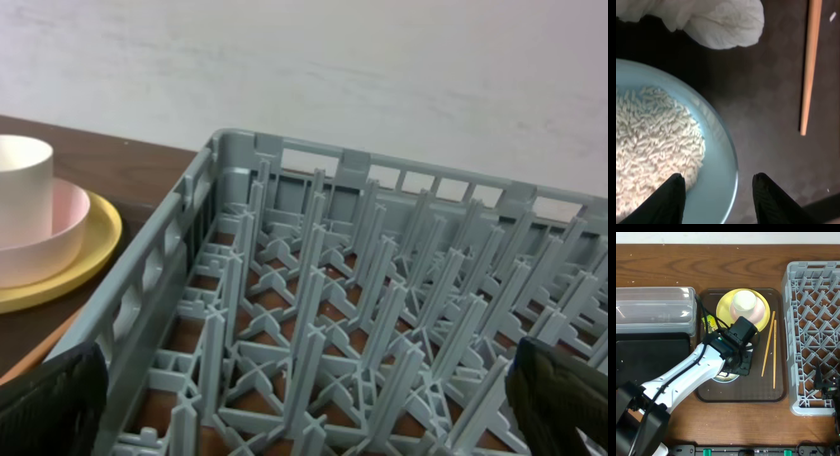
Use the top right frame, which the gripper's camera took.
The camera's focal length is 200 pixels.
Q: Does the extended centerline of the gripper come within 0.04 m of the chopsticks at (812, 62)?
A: no
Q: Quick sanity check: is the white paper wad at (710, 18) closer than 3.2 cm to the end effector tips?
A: no
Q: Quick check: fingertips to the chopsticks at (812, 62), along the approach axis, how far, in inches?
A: 2.9 in
